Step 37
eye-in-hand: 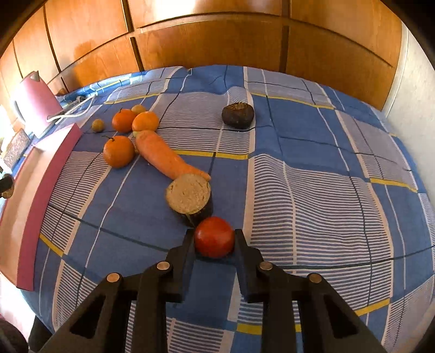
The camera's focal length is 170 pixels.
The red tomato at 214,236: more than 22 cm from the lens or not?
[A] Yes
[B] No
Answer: [B] No
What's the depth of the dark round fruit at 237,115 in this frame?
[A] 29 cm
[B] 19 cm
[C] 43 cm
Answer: [B] 19 cm
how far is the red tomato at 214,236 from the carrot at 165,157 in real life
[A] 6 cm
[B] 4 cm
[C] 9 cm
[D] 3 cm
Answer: [C] 9 cm
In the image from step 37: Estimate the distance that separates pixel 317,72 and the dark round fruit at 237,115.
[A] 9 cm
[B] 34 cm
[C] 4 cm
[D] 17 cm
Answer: [B] 34 cm
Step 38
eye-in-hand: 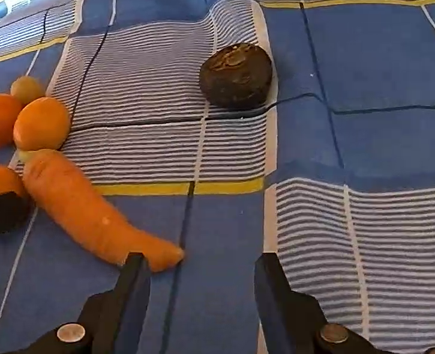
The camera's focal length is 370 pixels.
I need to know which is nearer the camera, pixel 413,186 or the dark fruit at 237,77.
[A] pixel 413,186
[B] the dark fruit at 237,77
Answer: [A] pixel 413,186
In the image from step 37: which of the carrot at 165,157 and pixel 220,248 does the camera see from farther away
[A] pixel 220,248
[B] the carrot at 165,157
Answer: [B] the carrot at 165,157
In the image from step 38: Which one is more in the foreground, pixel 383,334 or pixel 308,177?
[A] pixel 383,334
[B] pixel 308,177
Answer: [A] pixel 383,334
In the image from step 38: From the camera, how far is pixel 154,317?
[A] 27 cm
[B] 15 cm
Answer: [B] 15 cm
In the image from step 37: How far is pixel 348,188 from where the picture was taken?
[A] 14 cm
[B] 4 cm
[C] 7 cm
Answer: [A] 14 cm
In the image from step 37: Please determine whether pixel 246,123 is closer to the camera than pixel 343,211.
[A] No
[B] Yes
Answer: [A] No
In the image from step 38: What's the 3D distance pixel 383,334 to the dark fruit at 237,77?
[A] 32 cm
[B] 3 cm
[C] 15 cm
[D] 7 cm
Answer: [C] 15 cm
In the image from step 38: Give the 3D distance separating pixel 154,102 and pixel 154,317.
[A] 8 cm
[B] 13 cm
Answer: [B] 13 cm
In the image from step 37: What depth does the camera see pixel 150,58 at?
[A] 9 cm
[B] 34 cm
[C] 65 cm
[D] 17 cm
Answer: [B] 34 cm
